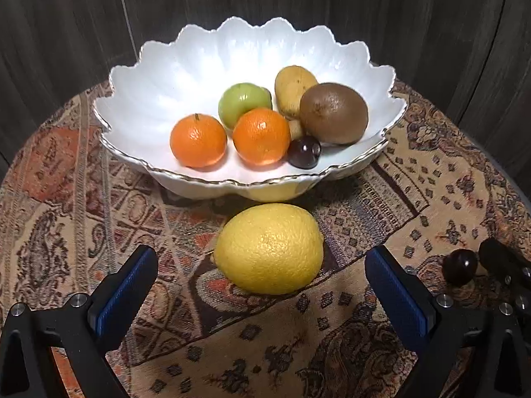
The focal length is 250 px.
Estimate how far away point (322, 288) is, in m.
0.15
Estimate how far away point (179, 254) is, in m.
0.17
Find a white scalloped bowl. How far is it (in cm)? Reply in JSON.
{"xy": [190, 69], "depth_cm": 28.8}
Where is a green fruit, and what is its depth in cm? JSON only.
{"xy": [244, 99], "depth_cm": 20.7}
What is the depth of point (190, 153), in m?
0.19
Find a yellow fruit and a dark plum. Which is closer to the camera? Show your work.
Yellow fruit: at (292, 86), depth ≈ 23.4 cm
Dark plum: at (304, 152), depth ≈ 19.6 cm
Comparison: 19.6 < 23.4
Closer: dark plum
